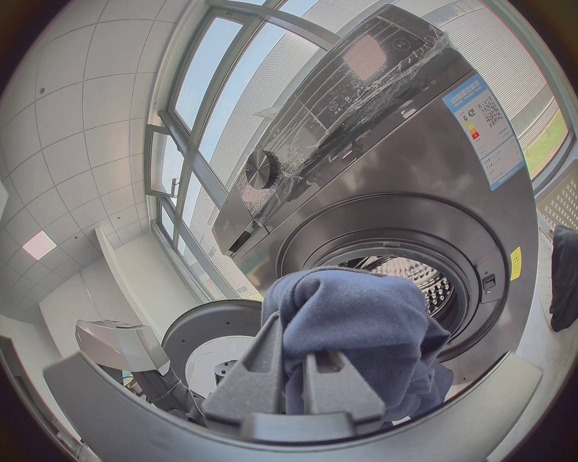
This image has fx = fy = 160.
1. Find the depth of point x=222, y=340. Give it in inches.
11.8
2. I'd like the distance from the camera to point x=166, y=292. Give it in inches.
109.2
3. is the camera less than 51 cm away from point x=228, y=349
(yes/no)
yes
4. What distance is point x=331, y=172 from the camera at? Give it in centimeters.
18.0
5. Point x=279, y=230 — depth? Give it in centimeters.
27.2
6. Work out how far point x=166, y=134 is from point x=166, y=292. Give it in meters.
3.141
